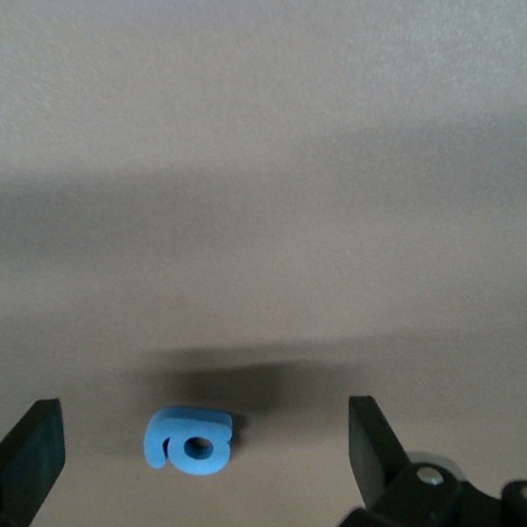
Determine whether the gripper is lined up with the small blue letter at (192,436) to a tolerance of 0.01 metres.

No.

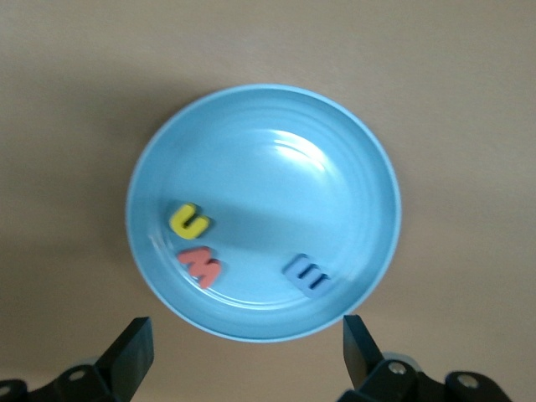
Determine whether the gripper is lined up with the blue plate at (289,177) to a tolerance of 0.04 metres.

No.

